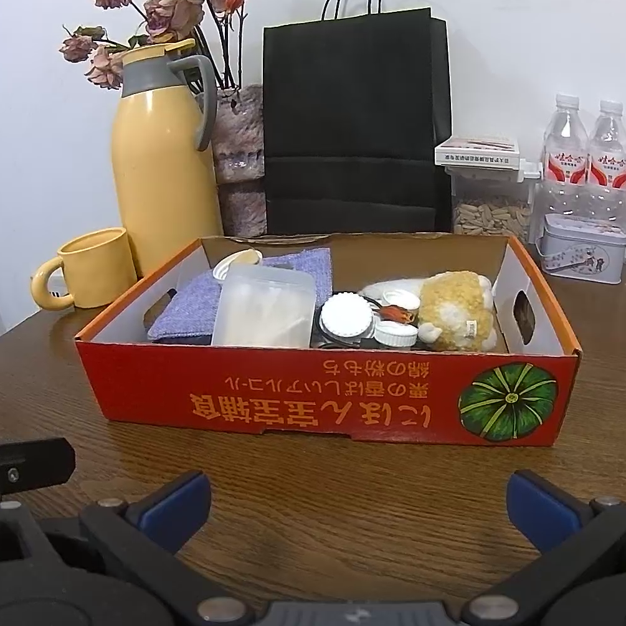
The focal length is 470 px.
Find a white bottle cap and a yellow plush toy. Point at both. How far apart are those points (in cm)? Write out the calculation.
White bottle cap: at (397, 335), depth ≈ 31.1 cm
Yellow plush toy: at (456, 301), depth ≈ 31.5 cm
Gap in the image plane ≈ 4.8 cm
Depth gap = 31.5 - 31.1 = 0.4 cm
Total distance = √(gap in the image plane² + depth gap²) = √(4.8² + 0.4²) = 4.8 cm
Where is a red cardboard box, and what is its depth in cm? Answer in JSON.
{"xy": [508, 397], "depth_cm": 25.9}
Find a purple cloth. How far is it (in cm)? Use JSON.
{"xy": [190, 316], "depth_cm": 33.3}
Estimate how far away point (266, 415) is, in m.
0.29
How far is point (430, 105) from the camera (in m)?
0.50
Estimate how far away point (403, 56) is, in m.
0.48
